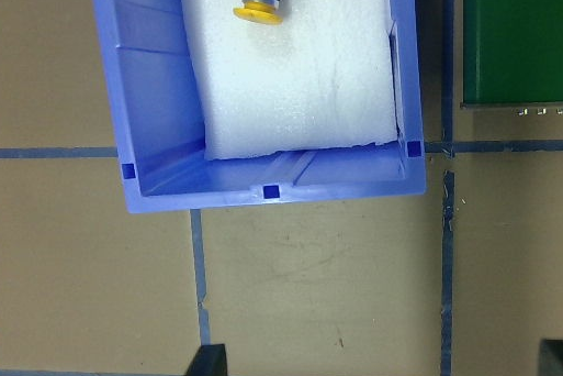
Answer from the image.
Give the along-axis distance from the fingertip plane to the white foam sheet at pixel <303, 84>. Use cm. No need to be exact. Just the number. 27
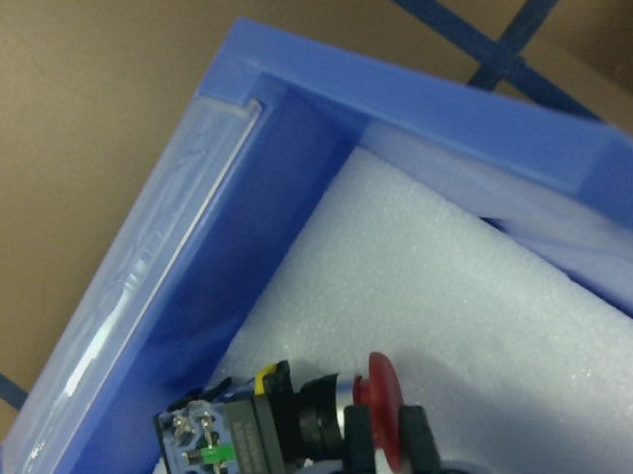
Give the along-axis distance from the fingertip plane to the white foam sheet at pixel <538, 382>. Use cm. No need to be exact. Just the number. 3
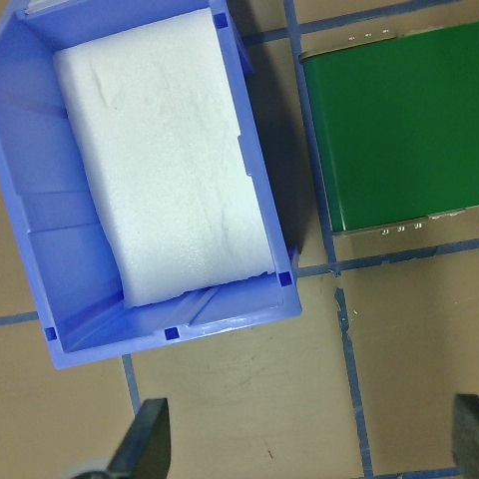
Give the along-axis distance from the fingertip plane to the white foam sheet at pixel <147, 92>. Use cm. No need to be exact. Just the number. 30
